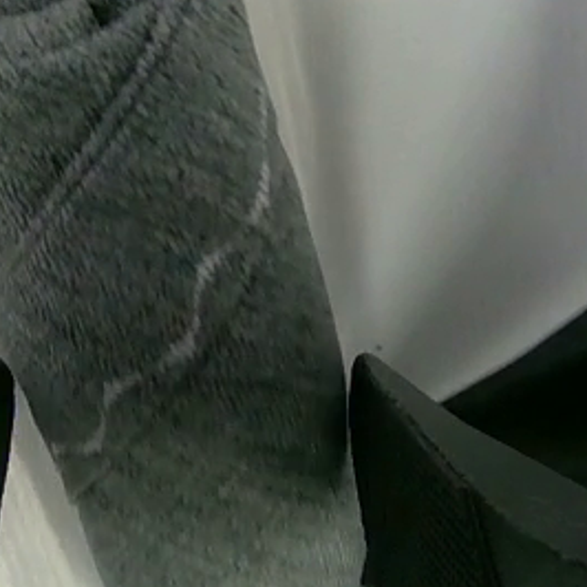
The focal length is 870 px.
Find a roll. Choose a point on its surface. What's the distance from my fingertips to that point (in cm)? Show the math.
Where the fingertips would meet: pixel (160, 367), depth: about 14.9 cm
Roll: pixel (182, 365), depth: about 11.9 cm
Forward = object depth - fingertip depth = 11.9 - 14.9 = -3.0 cm
Right of the fingertips: about 0.3 cm
Down from the fingertips: about -0.4 cm
Total distance = sqrt(forward^2 + right^2 + down^2) = sqrt((-3.0)^2 + 0.3^2 + (-0.4)^2) = 3.0 cm
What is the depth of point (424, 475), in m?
0.099
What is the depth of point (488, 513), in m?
0.081
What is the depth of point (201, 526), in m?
0.131
